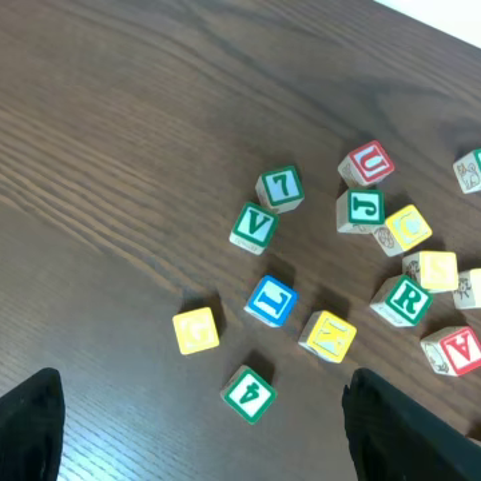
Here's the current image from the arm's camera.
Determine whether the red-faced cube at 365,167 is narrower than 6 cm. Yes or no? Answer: Yes.
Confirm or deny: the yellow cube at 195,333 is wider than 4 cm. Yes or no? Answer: No.
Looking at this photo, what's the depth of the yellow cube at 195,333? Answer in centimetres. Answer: 33.0 cm.
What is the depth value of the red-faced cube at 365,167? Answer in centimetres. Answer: 36.2 cm.
